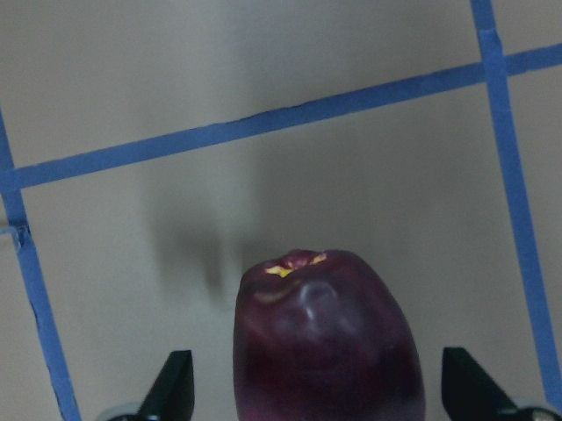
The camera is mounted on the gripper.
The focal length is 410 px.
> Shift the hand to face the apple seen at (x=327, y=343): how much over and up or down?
0.4 cm to the right, 0.9 cm up.
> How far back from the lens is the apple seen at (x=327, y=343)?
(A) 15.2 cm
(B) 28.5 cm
(A)
